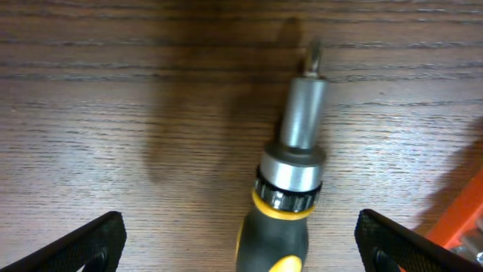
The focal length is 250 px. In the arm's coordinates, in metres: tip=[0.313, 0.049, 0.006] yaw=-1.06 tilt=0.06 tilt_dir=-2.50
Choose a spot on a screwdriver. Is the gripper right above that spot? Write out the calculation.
Screwdriver: pixel (272, 242)
Spot straight below the gripper: (239, 189)
Offset right in the picture ≈ 0.013 m
Offset up in the picture ≈ -0.004 m
Picture right, in the arm's axes = (cos(yaw), sin(yaw)) = (cos(-1.06), sin(-1.06)) = (0.489, -0.872)
Picture up, in the arm's axes = (-sin(yaw), cos(yaw)) = (0.872, 0.489)
Move = offset right · picture right + offset up · picture up = 0.013 · (0.489, -0.872) + (-0.004) · (0.872, 0.489) = (0.003, -0.013) m
New position = tip + move = (0.313, 0.049) + (0.003, -0.013) = (0.316, 0.036) m
Distance to move = √(0.003² + (-0.013)²) = 0.013 m
Lined up (within 0.02 m)? 0.013 < 0.02, so yes
